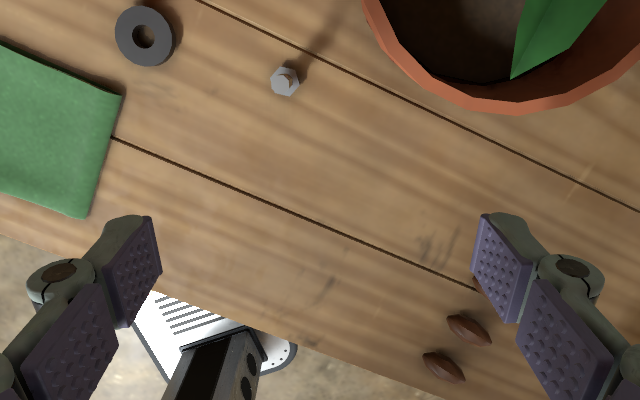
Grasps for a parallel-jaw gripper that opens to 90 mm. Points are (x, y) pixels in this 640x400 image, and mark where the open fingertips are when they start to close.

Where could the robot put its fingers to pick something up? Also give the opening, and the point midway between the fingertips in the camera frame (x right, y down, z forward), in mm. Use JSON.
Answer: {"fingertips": [[458, 345], [474, 306]], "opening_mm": 42, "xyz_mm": [132, 114, 371]}

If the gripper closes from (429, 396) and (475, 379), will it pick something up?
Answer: No

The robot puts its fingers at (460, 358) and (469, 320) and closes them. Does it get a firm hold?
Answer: No

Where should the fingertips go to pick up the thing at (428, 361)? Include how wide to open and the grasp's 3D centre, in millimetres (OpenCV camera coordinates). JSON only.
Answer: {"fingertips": [[436, 381], [447, 344]], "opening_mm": 42, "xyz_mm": [114, 152, 384]}

